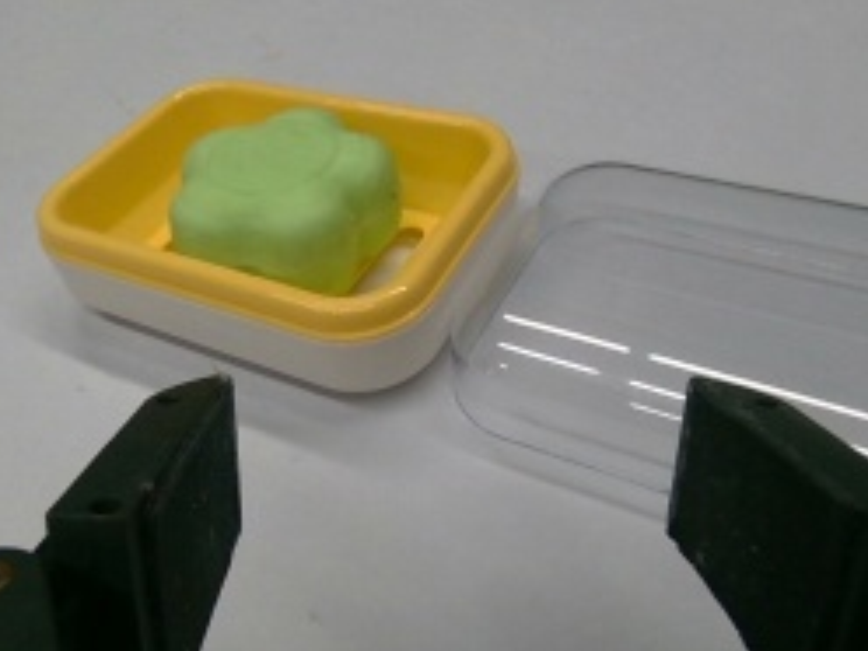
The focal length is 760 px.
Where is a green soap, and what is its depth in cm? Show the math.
Location: (285, 208)
Opposite edges: (187, 163), (396, 223)
Span in the image = sqrt((396 - 187)^2 + (223 - 163)^2) = 217 px
Real span ≈ 6.1 cm
Distance from the camera = focal length * real span / span in the image = 760 * 6.1 / 217 = 21.4 cm
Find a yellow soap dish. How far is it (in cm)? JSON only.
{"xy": [348, 341], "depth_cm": 18.4}
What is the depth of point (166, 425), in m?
0.09
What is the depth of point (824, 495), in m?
0.07
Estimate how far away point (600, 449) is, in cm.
18.8
